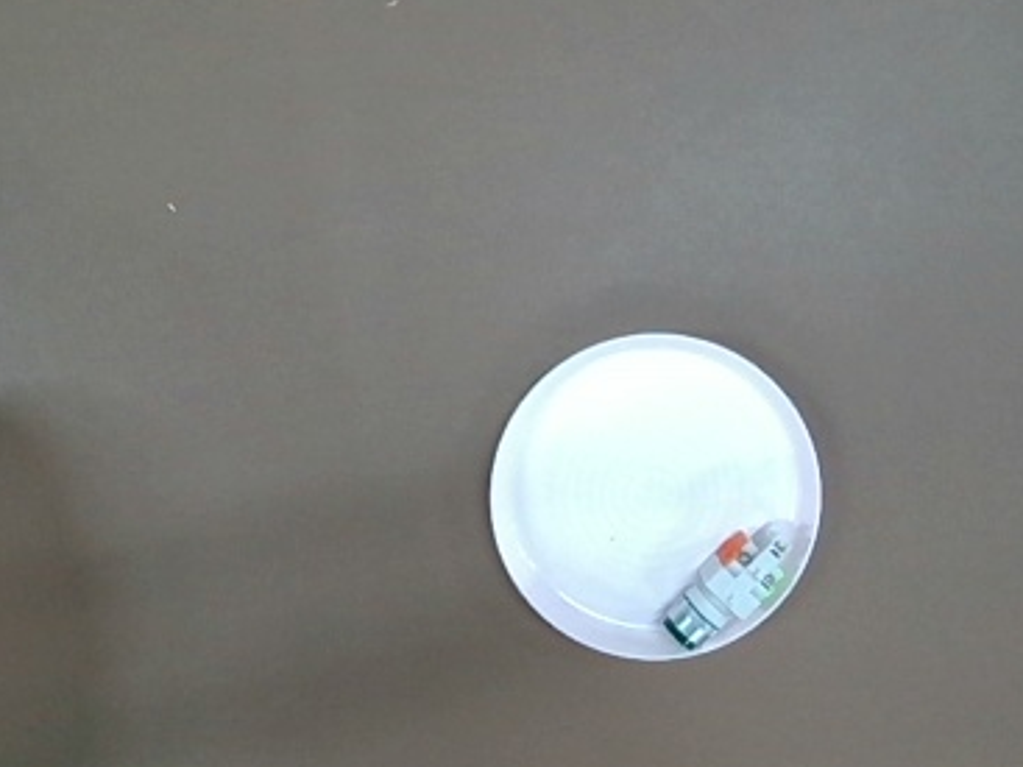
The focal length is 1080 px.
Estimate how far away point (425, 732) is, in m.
0.639
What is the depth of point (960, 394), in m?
0.606
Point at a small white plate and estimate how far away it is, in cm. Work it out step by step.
Position in the image: (653, 444)
Endpoints: (491, 497), (820, 497)
Size in the image = 820 - 491 = 329 px
Physical size: about 18.5 cm
Depth = focal length * physical size / size in the image = 1080 * 18.5 / 329 = 60.7 cm
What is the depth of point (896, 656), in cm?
62.6
